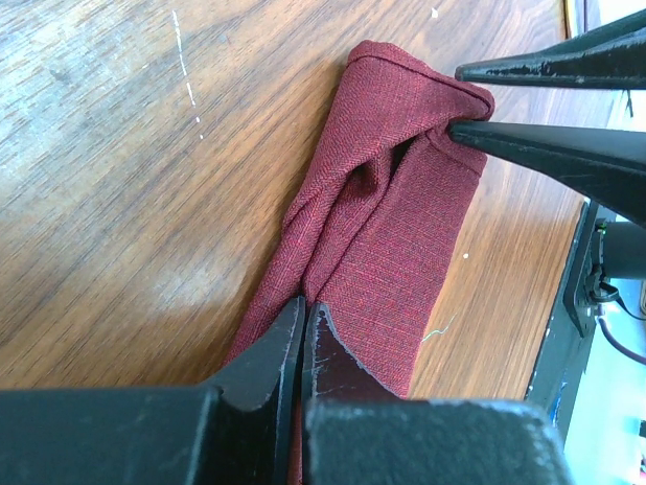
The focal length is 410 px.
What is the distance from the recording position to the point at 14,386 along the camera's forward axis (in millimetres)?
97

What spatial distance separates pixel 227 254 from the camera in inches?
5.38

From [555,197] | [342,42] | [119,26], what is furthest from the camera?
[555,197]

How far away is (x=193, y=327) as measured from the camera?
12.9 centimetres

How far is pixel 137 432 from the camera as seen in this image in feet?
0.104

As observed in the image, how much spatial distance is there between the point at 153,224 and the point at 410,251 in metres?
0.101

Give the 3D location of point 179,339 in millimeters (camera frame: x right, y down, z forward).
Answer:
(-44, 30, 126)

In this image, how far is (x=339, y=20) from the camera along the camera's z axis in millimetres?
171

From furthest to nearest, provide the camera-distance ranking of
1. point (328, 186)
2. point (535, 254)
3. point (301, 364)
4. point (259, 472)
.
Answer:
point (535, 254) → point (328, 186) → point (301, 364) → point (259, 472)

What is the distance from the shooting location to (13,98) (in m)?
0.096

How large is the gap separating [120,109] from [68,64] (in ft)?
0.050

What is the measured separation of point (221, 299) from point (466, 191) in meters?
0.115

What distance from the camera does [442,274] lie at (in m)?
0.183

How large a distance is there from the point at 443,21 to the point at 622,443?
2.299ft

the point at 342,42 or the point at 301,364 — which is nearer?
the point at 301,364

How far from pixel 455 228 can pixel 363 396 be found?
127mm

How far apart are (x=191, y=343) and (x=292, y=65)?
106 mm

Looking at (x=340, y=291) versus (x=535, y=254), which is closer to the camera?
(x=340, y=291)

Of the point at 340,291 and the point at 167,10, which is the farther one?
the point at 340,291

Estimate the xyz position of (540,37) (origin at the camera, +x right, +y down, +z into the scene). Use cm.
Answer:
(18.6, -17.5, 34.1)

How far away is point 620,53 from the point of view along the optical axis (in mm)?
110

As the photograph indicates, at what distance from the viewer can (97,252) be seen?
110 mm

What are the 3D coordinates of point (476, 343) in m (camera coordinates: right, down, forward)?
(0.102, 0.067, 0.267)
